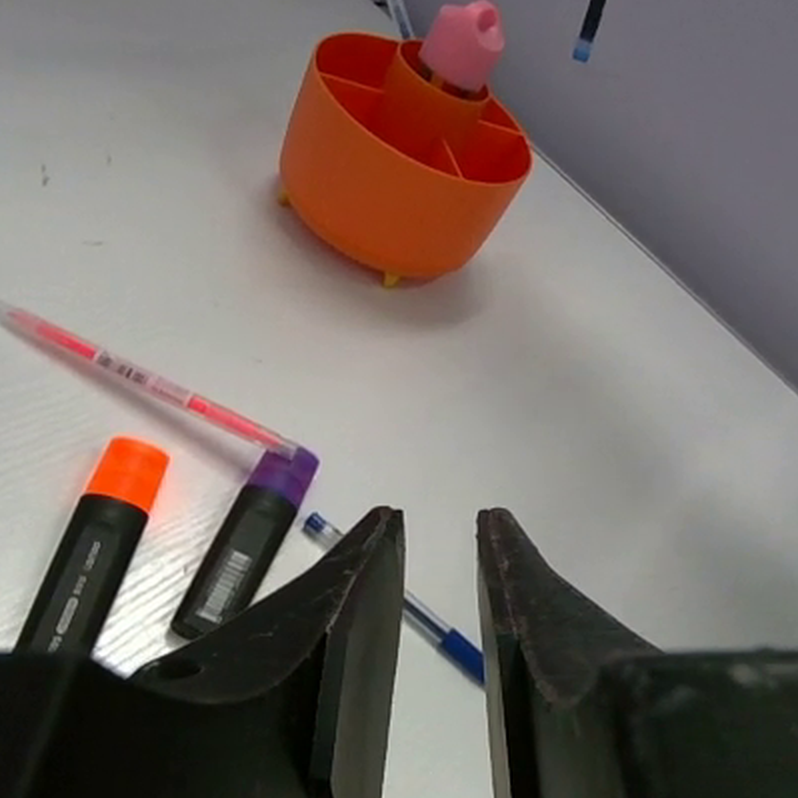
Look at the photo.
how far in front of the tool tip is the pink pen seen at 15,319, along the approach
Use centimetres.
18.7 centimetres.
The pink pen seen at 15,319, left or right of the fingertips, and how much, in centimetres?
Left: 20.3 centimetres.
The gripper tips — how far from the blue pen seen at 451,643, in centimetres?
22.2 centimetres.
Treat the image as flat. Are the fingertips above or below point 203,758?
Above.
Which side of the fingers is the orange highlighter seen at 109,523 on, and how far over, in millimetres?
Left: 134 millimetres.
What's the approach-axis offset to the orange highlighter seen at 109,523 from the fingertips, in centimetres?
8.4 centimetres.
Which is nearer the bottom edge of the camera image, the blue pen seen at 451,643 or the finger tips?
The blue pen seen at 451,643.
